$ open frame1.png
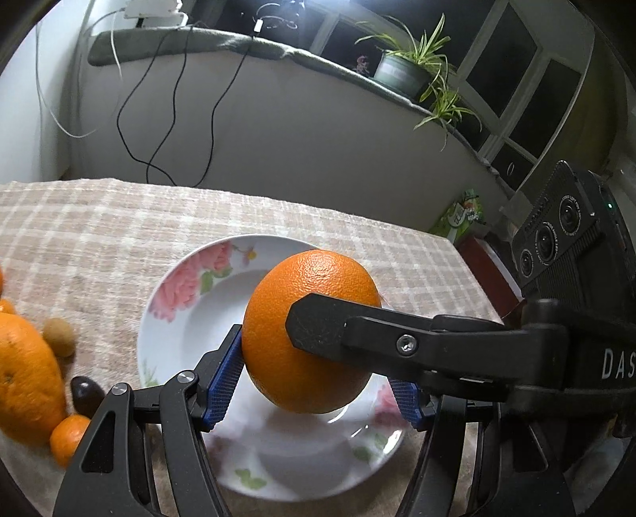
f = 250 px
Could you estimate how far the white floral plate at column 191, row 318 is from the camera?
Looks like 13.3 centimeters.
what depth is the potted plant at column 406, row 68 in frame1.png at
Depth: 43.0 centimeters.
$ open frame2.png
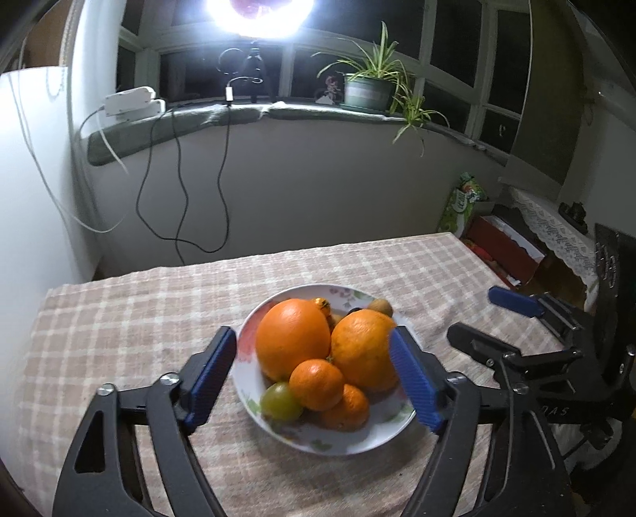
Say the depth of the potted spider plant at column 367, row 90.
That's 52.8 centimeters.
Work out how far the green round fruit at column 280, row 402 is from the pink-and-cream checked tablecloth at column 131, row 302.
That's roughly 23.8 centimeters.
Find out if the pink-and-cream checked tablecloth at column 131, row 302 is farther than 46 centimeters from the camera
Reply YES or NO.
NO
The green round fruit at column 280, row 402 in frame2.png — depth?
The green round fruit at column 280, row 402 in frame2.png sits about 15.0 centimeters away.
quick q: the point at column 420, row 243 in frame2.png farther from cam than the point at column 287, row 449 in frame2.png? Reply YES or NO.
YES
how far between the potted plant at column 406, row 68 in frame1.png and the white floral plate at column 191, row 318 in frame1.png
They're about 67.2 centimeters apart.
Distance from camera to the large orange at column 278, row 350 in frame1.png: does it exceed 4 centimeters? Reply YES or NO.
YES
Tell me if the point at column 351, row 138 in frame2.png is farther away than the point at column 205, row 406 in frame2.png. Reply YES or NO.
YES
